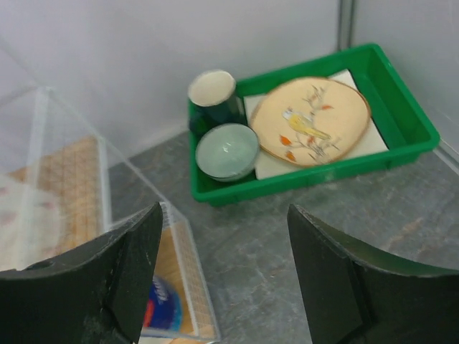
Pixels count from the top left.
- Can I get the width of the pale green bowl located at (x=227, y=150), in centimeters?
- 11.3 centimeters
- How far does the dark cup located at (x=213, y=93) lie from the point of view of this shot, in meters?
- 0.492 meters
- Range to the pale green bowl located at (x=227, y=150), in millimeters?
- 490 millimeters
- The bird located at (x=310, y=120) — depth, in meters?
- 0.507 meters
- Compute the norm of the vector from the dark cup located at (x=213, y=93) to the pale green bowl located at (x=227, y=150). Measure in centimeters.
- 10.4 centimeters
